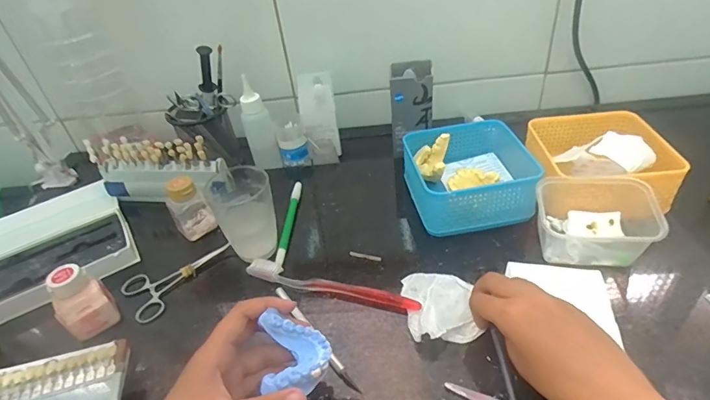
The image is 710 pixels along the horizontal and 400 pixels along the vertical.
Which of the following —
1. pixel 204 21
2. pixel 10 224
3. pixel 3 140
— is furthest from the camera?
pixel 204 21

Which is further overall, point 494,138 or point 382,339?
point 494,138

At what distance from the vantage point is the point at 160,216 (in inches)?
24.84

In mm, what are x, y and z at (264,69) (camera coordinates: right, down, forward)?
(-223, -322, 1064)

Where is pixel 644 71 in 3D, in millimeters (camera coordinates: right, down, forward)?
(453, -200, 674)

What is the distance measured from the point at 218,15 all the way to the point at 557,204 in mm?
751

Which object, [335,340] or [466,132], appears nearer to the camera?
[335,340]

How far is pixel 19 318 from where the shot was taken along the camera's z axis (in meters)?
0.449

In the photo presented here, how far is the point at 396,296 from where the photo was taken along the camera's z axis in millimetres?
425

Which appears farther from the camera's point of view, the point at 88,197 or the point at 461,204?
the point at 88,197

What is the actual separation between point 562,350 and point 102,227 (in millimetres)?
503

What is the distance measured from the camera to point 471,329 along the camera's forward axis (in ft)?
1.284

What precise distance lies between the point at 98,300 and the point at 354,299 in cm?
24.5

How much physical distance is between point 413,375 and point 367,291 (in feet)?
0.311

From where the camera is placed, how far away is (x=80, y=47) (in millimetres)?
560

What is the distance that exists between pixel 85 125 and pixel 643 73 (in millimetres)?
903

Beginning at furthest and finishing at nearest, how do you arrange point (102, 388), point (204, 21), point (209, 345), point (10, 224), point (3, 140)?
point (204, 21), point (3, 140), point (10, 224), point (102, 388), point (209, 345)

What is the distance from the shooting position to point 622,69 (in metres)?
0.671

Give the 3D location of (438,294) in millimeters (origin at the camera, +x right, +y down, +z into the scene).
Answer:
(82, 93, 426)

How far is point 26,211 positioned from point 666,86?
0.947m

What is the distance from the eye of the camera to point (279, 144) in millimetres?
614

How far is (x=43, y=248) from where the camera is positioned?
0.496 m

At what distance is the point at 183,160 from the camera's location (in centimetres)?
54.4
